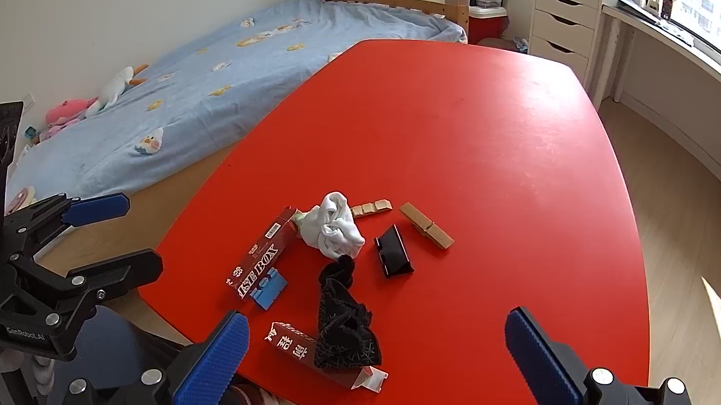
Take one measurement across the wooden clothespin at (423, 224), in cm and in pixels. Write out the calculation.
Physical size ≈ 5.9 cm
Opposite edges: (401, 206), (450, 246)
Size in the image = sqrt((450 - 401)^2 + (246 - 206)^2) = 63 px
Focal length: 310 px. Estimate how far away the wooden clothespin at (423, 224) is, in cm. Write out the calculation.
Distance = focal length * physical size / size in the image = 310 * 5.9 / 63 = 29.0 cm
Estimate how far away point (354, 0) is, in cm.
121.4
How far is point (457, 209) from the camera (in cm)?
29.4
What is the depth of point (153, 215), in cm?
63.2
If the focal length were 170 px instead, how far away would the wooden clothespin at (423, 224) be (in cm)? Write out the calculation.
Distance = focal length * physical size / size in the image = 170 * 5.9 / 63 = 15.9 cm
